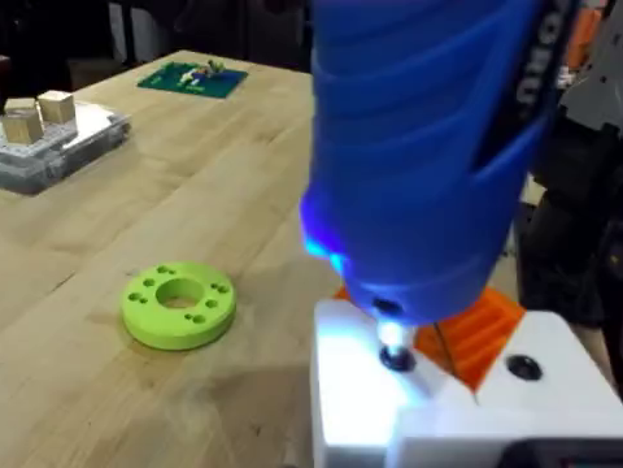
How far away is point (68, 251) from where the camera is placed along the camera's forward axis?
17.07 inches

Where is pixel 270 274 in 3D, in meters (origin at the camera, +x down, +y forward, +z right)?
(0.038, 0.437, -0.038)

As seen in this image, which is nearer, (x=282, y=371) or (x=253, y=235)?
(x=282, y=371)

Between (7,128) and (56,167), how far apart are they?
0.071 meters

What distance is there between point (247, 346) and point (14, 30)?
7.429 ft

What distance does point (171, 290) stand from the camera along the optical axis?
15.21 inches

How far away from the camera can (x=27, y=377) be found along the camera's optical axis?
12.50 inches

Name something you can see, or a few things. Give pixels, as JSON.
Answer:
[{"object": "white holder", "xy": [441, 403]}]

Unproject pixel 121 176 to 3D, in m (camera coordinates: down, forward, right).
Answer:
(-0.069, 0.559, -0.228)

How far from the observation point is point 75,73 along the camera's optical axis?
2395 millimetres

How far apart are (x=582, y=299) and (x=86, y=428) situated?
41.3 cm

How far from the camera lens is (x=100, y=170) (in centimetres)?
56.6

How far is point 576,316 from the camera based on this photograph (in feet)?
1.385

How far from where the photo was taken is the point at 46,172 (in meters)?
0.510

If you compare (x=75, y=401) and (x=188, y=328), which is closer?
(x=75, y=401)

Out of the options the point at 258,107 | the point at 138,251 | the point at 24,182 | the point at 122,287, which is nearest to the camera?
the point at 122,287

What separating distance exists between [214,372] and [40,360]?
0.407 feet

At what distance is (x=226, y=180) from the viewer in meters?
0.580
